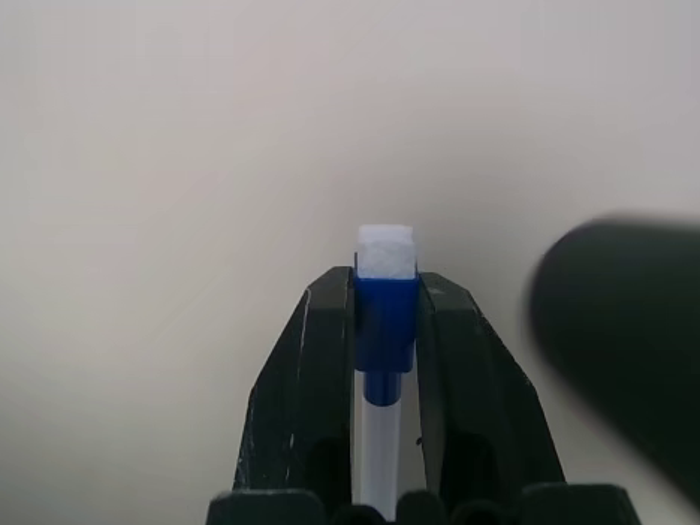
Question: does the spot at column 159, row 419 sit closer to the lens than the blue-white pen located at column 383, row 319 does
Answer: Nope

Question: Estimate depth: the spot at column 57, row 133. Tell me briefly.
Answer: 16.5 centimetres or so.

Question: Is the distance from the camera to the spot at column 386, row 320 greater than the distance to the spot at column 356, row 198?
Answer: Nope

Question: How far is it from the spot at column 57, row 133 over to the blue-white pen located at column 383, row 319? Tell me briefly.
Answer: Roughly 11.2 centimetres.

